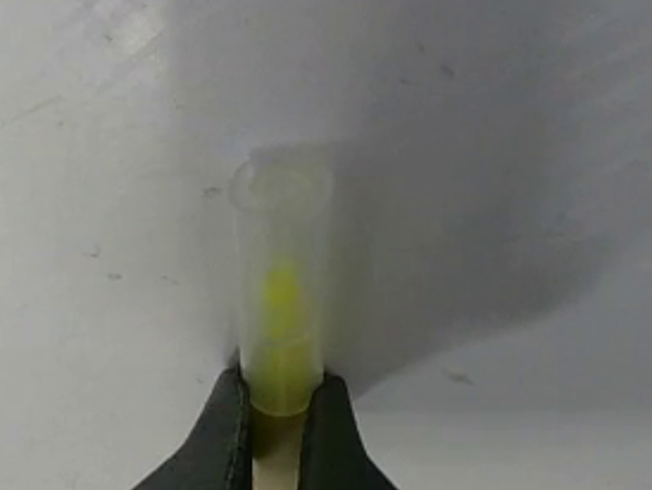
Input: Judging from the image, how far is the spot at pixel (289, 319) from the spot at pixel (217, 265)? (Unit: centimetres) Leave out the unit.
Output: 1.3
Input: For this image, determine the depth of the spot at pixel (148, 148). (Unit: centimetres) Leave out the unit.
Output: 11.6
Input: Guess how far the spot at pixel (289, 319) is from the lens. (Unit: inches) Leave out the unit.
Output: 5.1
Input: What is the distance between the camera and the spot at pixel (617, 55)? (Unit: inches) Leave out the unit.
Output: 4.1
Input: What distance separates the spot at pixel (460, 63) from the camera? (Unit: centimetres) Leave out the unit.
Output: 10.7
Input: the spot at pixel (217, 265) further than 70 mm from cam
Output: yes
